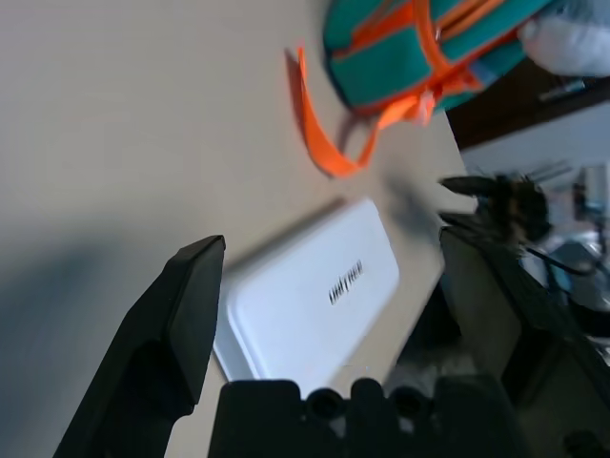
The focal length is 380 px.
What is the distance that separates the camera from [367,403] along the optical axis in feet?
0.208

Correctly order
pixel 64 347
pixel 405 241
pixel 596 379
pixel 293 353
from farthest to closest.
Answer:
pixel 405 241, pixel 293 353, pixel 64 347, pixel 596 379

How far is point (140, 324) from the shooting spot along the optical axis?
0.259 ft

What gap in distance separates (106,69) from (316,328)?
0.197 metres

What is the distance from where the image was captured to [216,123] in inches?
9.62

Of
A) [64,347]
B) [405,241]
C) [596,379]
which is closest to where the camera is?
[596,379]

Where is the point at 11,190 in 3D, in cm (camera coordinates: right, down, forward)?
(-11.8, -1.6, 14.8)

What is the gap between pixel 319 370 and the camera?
247mm

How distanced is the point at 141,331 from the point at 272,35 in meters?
0.305

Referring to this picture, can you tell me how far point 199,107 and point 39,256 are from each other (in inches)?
5.09

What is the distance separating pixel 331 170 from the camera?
0.330 m

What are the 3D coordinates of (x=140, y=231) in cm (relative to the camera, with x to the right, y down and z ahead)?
(-8.3, 0.0, 18.7)

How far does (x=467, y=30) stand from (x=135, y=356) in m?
0.359

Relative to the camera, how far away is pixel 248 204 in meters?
0.250

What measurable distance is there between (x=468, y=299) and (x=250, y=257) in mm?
159

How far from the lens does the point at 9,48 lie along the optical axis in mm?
159

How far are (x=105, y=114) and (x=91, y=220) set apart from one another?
0.185 feet

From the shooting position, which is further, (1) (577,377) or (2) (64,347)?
(2) (64,347)

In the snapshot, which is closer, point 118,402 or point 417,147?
point 118,402

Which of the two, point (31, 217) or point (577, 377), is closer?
point (577, 377)

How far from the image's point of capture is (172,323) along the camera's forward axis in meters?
0.080

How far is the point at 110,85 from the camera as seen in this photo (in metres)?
0.191

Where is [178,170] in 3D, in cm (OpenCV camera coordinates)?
(-7.3, -3.5, 21.3)
